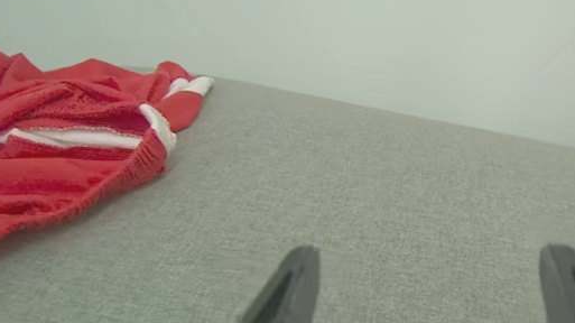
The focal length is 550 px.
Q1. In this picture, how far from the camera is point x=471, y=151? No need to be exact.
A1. Close to 15 inches.

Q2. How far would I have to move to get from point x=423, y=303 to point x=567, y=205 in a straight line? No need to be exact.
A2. Around 6 inches, point to point.

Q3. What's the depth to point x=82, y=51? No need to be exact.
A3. I'd estimate 27 inches.

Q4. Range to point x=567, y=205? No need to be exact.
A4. The depth is 12 inches.

